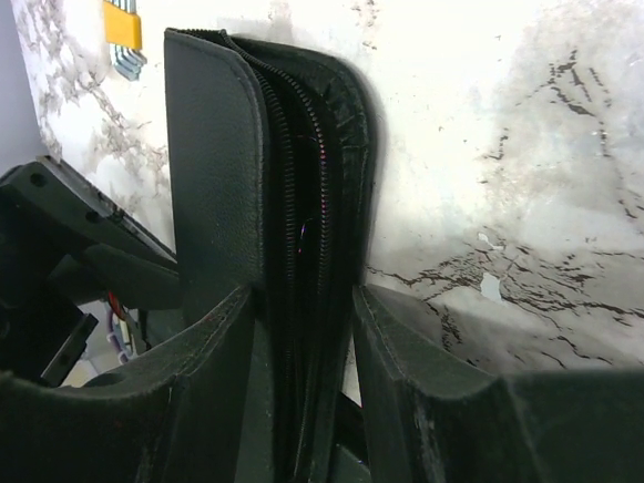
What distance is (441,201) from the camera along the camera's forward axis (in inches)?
4.64

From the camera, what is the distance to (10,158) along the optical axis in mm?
592

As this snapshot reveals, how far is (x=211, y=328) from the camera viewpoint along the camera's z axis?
0.10 m

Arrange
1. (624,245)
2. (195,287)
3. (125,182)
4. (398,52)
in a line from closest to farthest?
(624,245) → (398,52) → (195,287) → (125,182)

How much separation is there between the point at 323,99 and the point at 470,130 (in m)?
0.04

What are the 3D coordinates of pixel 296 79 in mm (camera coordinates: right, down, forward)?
(-8, -49, 132)

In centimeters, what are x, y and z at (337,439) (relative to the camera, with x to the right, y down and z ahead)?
(0.6, 8.3, 18.1)

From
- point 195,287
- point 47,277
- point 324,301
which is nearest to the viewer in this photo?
point 324,301

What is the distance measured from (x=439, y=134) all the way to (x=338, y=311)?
0.226 feet

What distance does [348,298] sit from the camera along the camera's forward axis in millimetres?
149

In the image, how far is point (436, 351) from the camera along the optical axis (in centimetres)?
8.7

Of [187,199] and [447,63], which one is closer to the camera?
[447,63]

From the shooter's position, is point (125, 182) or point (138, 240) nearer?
point (138, 240)

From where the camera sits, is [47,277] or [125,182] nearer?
[47,277]

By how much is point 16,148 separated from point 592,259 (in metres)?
0.70

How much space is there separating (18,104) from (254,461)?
0.60 m

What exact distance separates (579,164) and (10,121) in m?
0.69

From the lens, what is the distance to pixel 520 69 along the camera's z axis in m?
0.09

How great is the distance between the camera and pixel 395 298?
14.1 centimetres

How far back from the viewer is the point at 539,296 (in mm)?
103

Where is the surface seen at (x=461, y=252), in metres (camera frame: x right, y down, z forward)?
(0.038, 0.003, 0.117)

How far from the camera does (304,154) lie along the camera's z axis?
129 millimetres

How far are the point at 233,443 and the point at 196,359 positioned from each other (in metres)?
0.03
